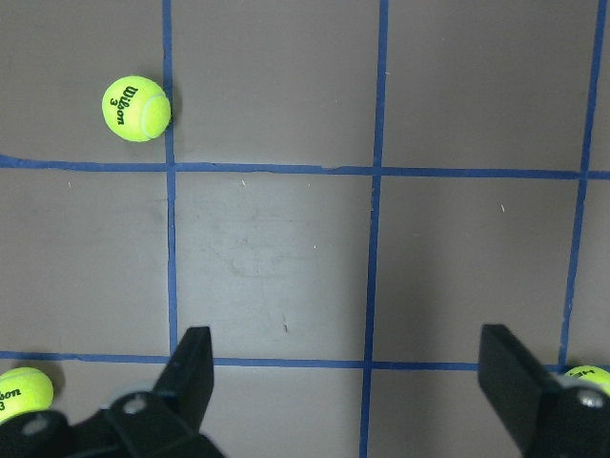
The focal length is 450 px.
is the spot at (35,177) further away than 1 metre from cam No
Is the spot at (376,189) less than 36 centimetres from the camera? No
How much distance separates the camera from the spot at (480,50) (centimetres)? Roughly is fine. 50 centimetres
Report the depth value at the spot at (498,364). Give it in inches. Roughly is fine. 5 inches
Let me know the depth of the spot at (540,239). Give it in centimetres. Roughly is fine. 53 centimetres
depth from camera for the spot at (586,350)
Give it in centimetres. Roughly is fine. 55 centimetres
